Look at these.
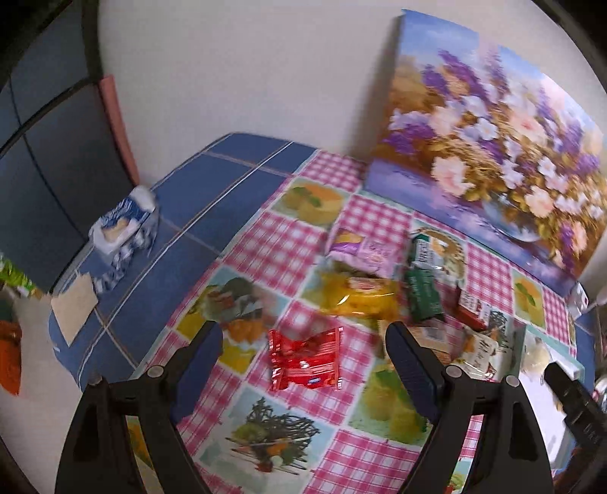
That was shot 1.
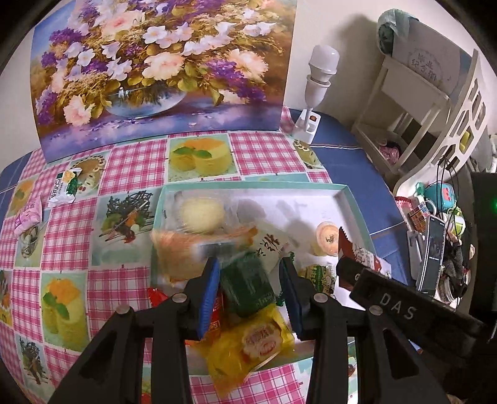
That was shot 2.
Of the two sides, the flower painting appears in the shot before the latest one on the right.
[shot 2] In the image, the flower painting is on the left.
